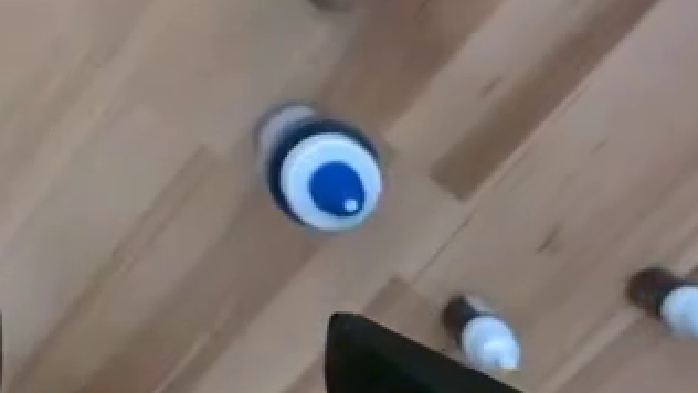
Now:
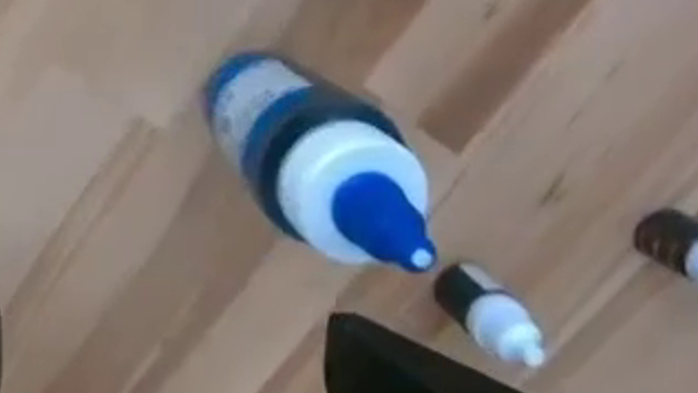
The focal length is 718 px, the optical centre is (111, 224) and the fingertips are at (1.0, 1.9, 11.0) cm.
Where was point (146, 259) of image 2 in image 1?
[201, 260]
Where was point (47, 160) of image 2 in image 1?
[129, 172]
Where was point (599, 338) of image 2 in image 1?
[598, 380]
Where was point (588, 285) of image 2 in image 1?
[586, 330]
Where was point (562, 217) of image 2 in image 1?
[559, 265]
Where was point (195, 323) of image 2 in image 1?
[237, 320]
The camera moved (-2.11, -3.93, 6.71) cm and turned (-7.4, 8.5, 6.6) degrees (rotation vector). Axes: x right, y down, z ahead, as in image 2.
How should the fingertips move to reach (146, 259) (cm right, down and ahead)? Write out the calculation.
Match in image 1: (201, 260)
Lens distortion: small
With the camera's turn undone = (201, 260) rotated by (7.4, -8.5, -6.6) degrees = (92, 163)
Shift in y = 163 − 259 = -96 px
Pixels from centre = 163 − 224 = -61 px
Depth = (focal length × move down − pixels from centre × move ahead) ÷ shift = (718 × (-3.93) − (-61) × 6.71) ÷ (-96) = (-2821.74 − (-409.31)) ÷ (-96) = -2412.43 ÷ (-96) = 25.1 cm
Right of the camera = (x − centre x) × depth ÷ focal length = (146 − 111) × 25.1 ÷ 718 = 1.2 cm
Down from the camera = (y − centre y) × depth ÷ focal length = (259 − 224) × 25.1 ÷ 718 = 1.2 cm
Offset = (right, down, depth) − fingertips = (1.2, 1.2, 25.1) − (1.0, 1.9, 11.0) = (0.2, -0.7, 14.1) cm
If I closed now, would that point be between the fingertips? no
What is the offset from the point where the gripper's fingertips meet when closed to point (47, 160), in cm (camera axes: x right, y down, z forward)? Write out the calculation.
Match in image 1: (129, 172)
Lens distortion: small
With the camera's turn undone = (129, 172) rotated by (7.4, -8.5, -6.6) degrees = (10, 81)
Shift in y = 81 − 160 = -79 px
Pixels from centre = 81 − 224 = -143 px
Depth = (focal length × move down − pixels from centre × move ahead) ÷ shift = (718 × (-3.93) − (-143) × 6.71) ÷ (-79) = (-2821.74 − (-959.53)) ÷ (-79) = -1862.21 ÷ (-79) = 23.6 cm
Right of the camera = (x − centre x) × depth ÷ focal length = (47 − 111) × 23.6 ÷ 718 = -2.1 cm
Down from the camera = (y − centre y) × depth ÷ focal length = (160 − 224) × 23.6 ÷ 718 = -2.1 cm
Offset = (right, down, depth) − fingertips = (-2.1, -2.1, 23.6) − (1.0, 1.9, 11.0) = (-3.1, -4.0, 12.6) cm
If I closed now, would that point be between the fingertips? no
